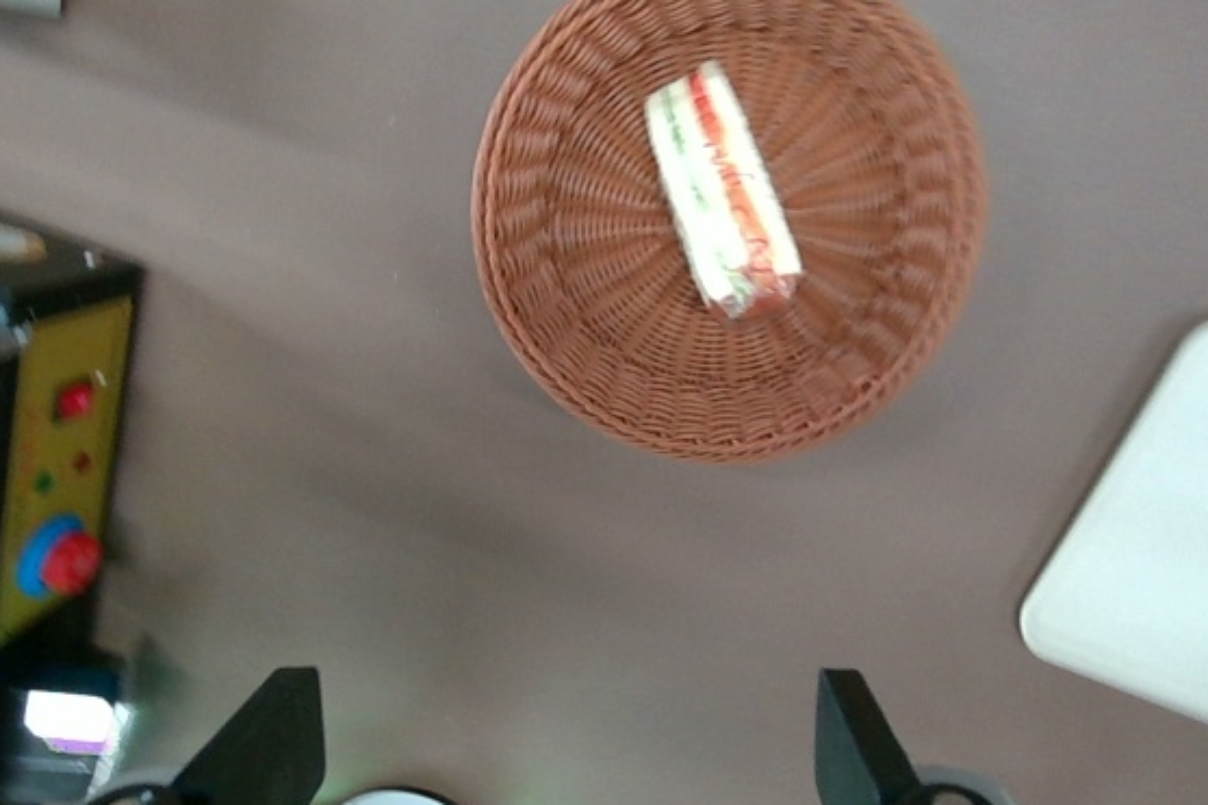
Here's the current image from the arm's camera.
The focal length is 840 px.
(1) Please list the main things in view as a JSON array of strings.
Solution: ["brown wicker basket", "wrapped sandwich-like item", "white object with rounded corners", "yellow and black panel with a red button", "dark gripper fingers", "grey-brown surface"]
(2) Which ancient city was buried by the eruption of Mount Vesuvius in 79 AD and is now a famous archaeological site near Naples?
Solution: The ancient city is Pompeii.
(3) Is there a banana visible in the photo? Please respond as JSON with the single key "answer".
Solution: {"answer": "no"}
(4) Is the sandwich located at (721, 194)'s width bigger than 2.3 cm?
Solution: Yes
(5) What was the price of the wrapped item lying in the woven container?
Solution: The price of the wrapped item cannot be determined from the photo.
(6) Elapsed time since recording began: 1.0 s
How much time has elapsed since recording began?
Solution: The elapsed time since recording began is 1.0 s.
